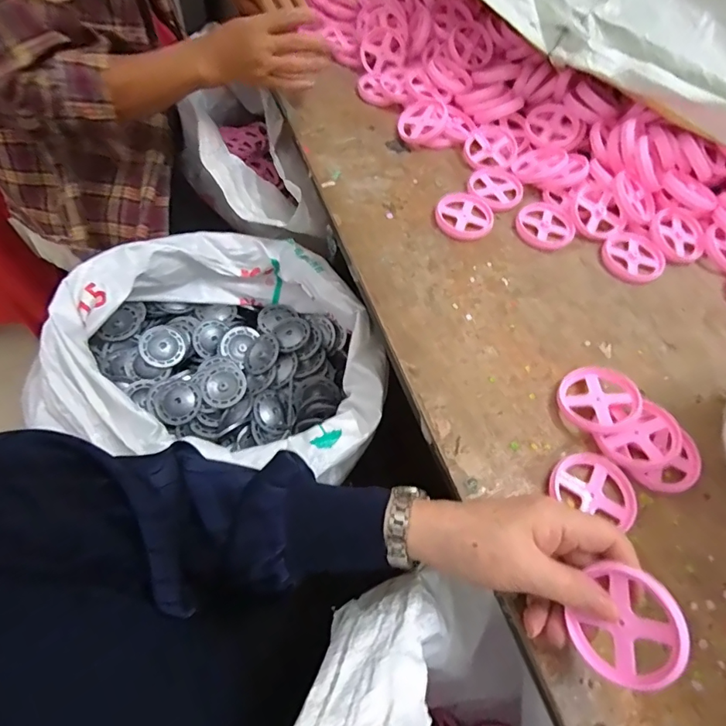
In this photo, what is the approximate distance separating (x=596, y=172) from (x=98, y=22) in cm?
64.0

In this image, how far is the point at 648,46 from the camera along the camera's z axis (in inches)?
20.90

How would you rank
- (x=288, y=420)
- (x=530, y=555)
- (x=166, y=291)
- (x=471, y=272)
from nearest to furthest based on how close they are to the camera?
(x=530, y=555)
(x=471, y=272)
(x=288, y=420)
(x=166, y=291)

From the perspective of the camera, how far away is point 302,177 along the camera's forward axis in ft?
2.266

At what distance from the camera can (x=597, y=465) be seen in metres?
0.392

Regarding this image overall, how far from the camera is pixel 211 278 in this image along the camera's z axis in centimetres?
66.9

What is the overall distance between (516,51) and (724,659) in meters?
0.692

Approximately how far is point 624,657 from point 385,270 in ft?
1.173

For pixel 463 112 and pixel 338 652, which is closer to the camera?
pixel 338 652

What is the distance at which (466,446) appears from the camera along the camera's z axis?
1.309 feet

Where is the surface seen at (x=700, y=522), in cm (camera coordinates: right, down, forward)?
(27.1, 12.7, 38.9)

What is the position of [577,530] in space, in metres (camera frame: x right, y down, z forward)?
(0.134, 0.104, 0.302)

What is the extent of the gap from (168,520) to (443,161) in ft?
1.631

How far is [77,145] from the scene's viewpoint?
60.3 centimetres

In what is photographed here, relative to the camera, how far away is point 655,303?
49.9 cm

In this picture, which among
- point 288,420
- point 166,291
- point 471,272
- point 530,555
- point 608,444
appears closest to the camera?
point 530,555

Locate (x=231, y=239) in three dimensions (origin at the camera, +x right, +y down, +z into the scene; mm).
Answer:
(-183, -172, 643)

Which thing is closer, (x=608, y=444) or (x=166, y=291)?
(x=608, y=444)

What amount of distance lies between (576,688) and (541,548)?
0.103 m

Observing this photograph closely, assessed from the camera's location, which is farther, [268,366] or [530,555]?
[268,366]

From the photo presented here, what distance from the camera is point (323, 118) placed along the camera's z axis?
60.3 centimetres

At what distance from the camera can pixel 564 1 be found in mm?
556

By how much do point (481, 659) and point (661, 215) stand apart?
0.589 meters
